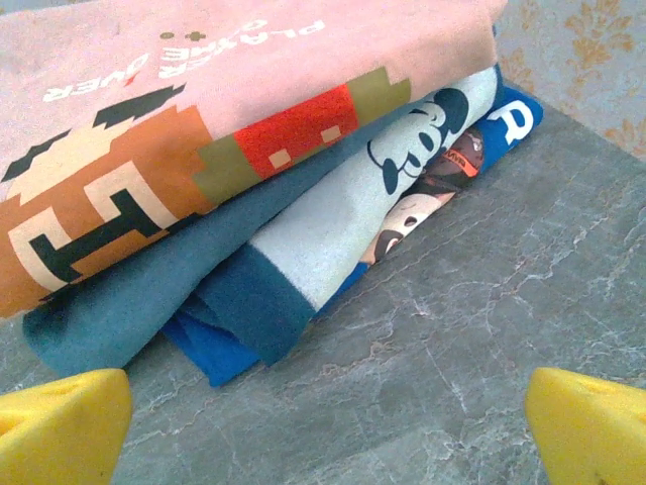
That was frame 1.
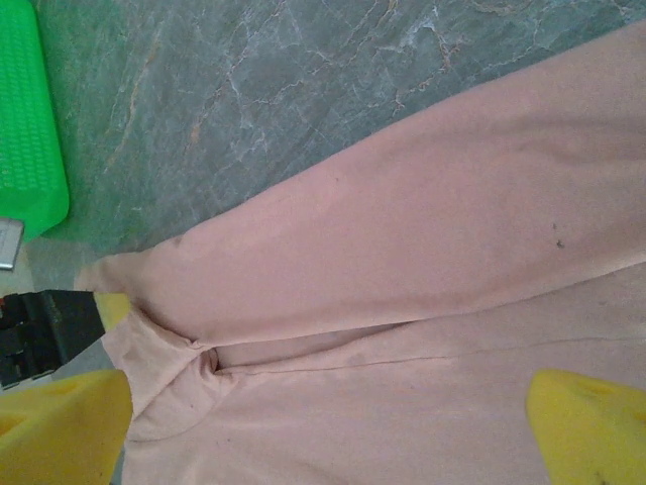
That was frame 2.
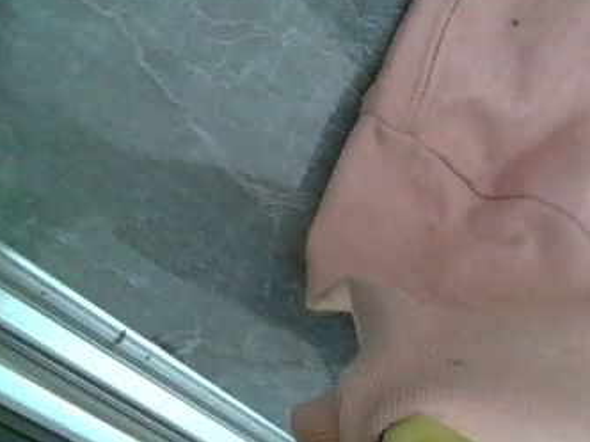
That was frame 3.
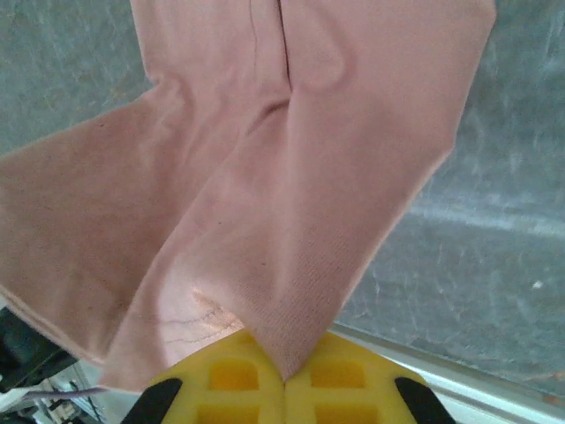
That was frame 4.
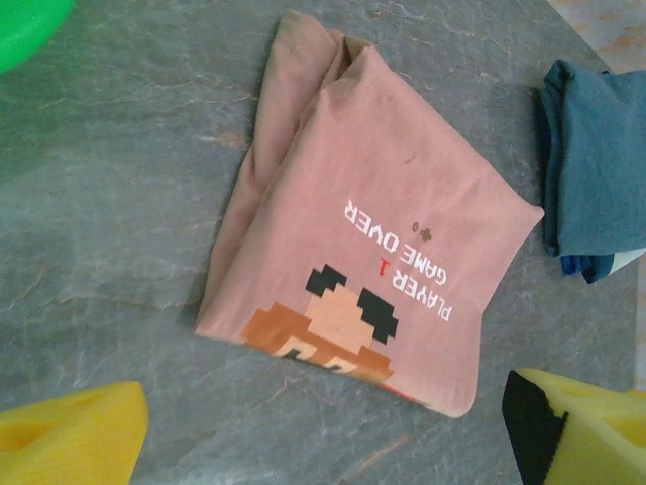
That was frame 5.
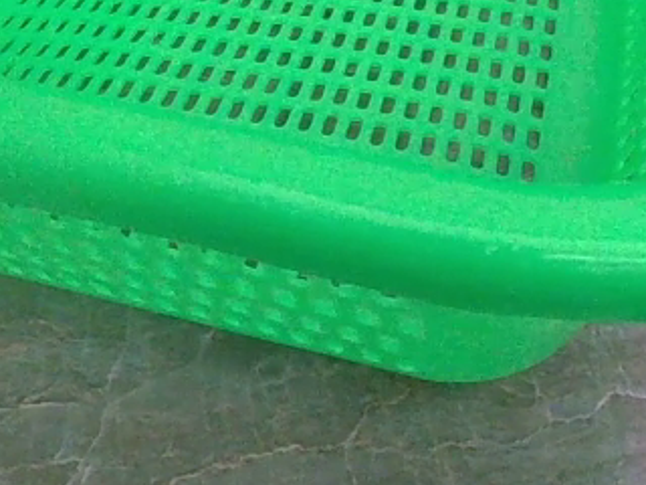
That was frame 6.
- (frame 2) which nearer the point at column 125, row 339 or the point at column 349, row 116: The point at column 349, row 116.
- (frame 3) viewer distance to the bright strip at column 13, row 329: 18 centimeters.
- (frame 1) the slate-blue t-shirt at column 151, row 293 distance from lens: 16 centimeters.
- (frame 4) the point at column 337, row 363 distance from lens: 7 centimeters.
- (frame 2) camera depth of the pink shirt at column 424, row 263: 21 centimeters.
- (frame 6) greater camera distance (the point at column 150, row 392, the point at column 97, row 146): The point at column 150, row 392.
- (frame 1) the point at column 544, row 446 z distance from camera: 9 centimeters.
